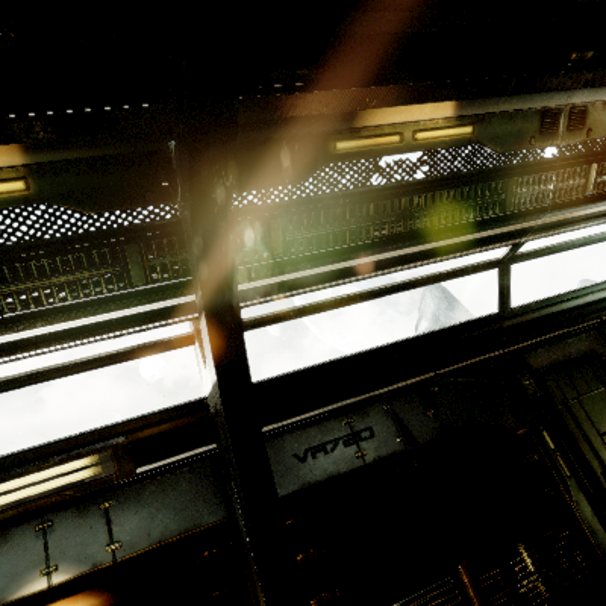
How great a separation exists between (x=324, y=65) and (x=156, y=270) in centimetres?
191

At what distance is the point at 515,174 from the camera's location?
15.3ft

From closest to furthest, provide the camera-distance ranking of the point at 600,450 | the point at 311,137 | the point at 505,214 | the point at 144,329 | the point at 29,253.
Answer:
the point at 29,253
the point at 311,137
the point at 144,329
the point at 505,214
the point at 600,450

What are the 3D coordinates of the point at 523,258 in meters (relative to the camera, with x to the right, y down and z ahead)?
(2.75, -0.57, 5.94)

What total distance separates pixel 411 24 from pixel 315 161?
1205 millimetres

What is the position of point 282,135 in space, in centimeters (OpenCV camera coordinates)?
(-15, -129, 367)

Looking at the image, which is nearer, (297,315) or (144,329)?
(144,329)

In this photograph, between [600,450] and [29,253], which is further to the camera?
[600,450]

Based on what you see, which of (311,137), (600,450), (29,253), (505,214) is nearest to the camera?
(29,253)

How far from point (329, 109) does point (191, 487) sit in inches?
147

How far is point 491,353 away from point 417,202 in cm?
274

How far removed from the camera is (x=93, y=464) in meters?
4.63

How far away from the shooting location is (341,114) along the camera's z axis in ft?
12.1

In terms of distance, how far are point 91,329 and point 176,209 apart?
1.19m

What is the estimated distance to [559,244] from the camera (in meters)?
6.05

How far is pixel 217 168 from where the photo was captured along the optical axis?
2.85 m

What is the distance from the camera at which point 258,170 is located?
371 centimetres

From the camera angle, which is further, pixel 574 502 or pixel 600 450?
pixel 600 450

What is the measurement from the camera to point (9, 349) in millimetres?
3749

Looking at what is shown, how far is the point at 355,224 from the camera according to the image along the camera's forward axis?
4229mm

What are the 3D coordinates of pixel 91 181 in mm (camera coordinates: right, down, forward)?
(-1430, -836, 3311)

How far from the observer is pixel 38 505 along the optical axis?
14.6 feet

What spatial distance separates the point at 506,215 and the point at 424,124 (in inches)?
56.0
